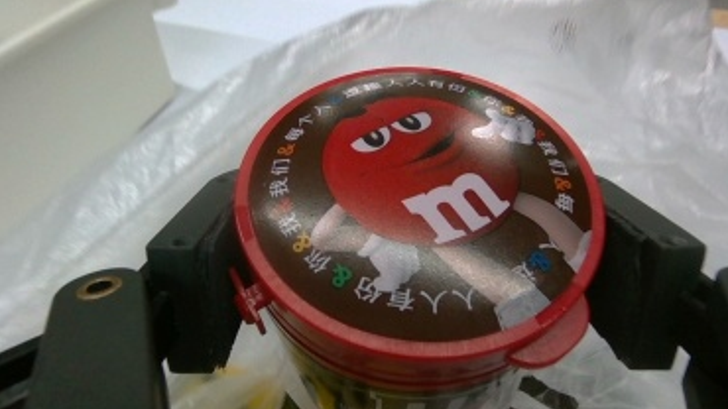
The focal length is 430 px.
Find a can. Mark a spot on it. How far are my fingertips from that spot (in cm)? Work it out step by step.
Where the fingertips would meet: at (414, 205), depth ≈ 11.2 cm
Can: at (420, 209), depth ≈ 7.6 cm
Forward = object depth − fingertip depth = 7.6 − 11.2 = -3.6 cm
Right of the fingertips ≈ -0.2 cm
Down from the fingertips ≈ -0.1 cm
Total distance = √(forward² + right² + down²) = √((-3.6)² + (-0.2)² + (-0.1)²) = 3.6 cm
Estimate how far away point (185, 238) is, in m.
0.069
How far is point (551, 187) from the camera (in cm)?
7.9
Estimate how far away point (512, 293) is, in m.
0.065
